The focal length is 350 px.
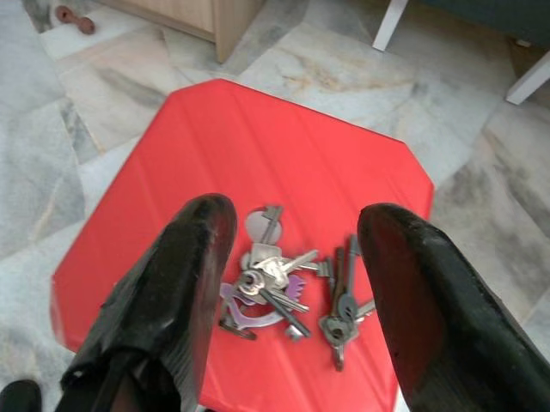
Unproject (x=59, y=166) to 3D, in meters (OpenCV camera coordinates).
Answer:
(-0.471, -0.080, 0.759)

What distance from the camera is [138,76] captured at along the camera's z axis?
867mm

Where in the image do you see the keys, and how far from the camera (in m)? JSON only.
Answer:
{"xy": [267, 287], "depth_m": 0.241}

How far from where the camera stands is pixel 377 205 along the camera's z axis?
0.096m

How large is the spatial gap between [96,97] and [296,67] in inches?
20.13

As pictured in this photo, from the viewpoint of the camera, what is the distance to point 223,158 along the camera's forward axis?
29.1 cm

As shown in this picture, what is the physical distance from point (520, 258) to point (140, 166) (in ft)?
2.769

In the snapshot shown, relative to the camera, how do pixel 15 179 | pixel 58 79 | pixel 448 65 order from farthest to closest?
pixel 448 65, pixel 58 79, pixel 15 179

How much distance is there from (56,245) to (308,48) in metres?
0.792

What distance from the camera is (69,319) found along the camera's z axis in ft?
0.762

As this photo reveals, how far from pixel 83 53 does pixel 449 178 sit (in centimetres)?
97.3

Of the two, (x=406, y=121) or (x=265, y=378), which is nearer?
(x=265, y=378)

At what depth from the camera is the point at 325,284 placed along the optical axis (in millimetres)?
262

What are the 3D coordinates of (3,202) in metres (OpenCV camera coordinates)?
(-0.565, -0.002, 0.719)

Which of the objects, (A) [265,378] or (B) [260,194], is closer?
(A) [265,378]

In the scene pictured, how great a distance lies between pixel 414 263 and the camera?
2.67 inches

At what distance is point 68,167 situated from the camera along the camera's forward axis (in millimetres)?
759

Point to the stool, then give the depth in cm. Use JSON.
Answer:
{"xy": [173, 172], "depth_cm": 28.2}

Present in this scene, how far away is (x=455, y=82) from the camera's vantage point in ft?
3.143
